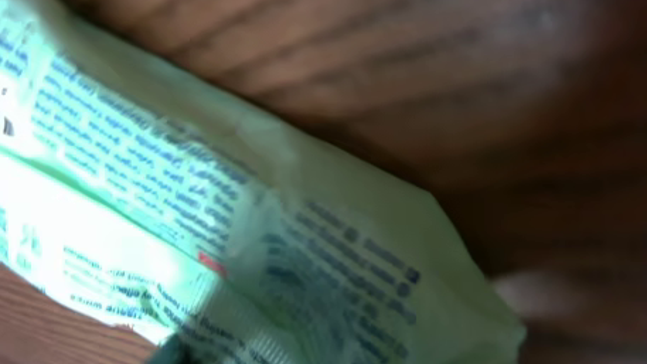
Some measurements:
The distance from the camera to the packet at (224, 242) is 7.6 centimetres.
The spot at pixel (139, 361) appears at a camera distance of 15.1 centimetres.
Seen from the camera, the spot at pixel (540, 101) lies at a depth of 6.4 centimetres.
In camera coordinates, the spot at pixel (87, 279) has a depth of 9.5 centimetres.
